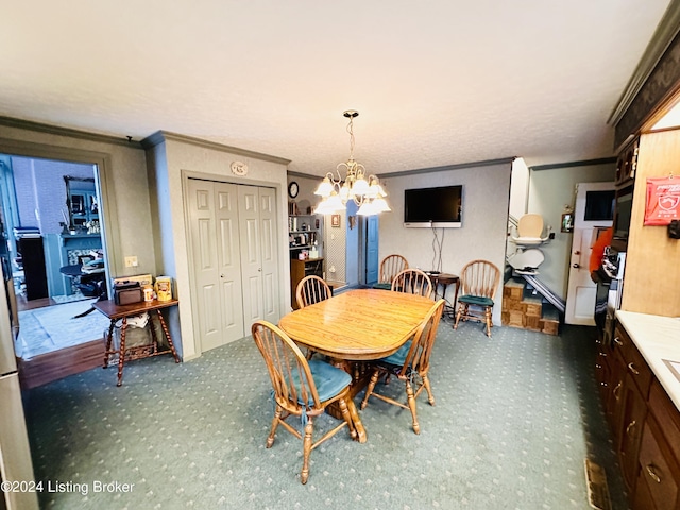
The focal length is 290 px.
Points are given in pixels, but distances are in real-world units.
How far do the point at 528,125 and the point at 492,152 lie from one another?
3.21 ft

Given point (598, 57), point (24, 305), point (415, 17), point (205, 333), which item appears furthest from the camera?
point (24, 305)

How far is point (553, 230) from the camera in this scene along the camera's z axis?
449cm

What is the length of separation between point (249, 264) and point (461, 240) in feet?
10.2

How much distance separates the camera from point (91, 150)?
9.20 ft

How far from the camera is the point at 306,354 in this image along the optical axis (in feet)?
10.5

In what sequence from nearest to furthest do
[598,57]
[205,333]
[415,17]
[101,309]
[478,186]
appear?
[415,17], [598,57], [101,309], [205,333], [478,186]

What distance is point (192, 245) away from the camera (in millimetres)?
3127

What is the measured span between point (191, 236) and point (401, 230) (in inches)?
125

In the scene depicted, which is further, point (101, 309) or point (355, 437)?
point (101, 309)

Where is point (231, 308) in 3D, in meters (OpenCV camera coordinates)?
(-1.35, 0.66, 3.57)

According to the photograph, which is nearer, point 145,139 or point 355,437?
point 355,437

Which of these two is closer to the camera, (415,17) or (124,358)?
(415,17)

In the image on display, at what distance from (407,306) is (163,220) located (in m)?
2.67

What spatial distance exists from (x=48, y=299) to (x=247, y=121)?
244 inches

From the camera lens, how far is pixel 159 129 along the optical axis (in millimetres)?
2680

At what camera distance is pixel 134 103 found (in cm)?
210

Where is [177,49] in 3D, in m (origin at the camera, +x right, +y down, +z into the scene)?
(-0.81, -1.03, 1.45)

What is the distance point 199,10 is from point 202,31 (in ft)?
0.46

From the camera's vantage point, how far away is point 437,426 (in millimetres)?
2104

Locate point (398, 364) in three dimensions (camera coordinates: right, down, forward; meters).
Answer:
(0.43, 0.80, 2.10)

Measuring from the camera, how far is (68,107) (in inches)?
85.4

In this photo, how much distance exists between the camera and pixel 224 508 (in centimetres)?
151
